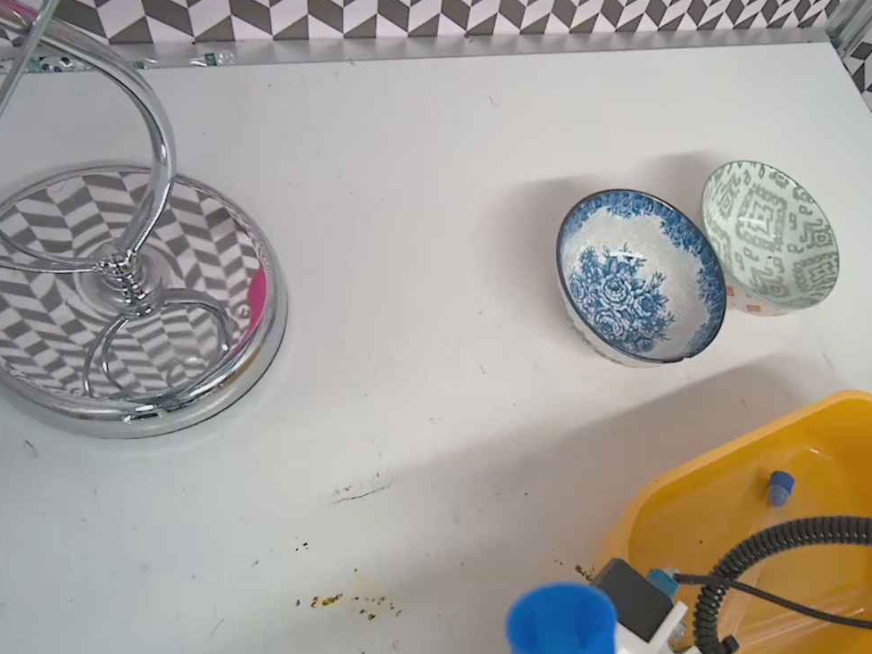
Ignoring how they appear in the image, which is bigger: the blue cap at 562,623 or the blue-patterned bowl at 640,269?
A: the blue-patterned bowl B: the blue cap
A
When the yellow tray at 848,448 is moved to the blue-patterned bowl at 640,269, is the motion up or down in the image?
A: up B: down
A
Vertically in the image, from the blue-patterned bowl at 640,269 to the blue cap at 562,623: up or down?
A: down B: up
A
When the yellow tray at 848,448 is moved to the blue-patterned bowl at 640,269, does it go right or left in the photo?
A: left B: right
A
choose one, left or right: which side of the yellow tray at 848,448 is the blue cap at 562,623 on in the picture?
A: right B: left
B
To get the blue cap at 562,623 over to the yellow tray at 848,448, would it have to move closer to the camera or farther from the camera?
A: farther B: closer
A
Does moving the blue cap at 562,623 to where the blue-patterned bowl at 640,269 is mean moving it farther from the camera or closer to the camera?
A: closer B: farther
B
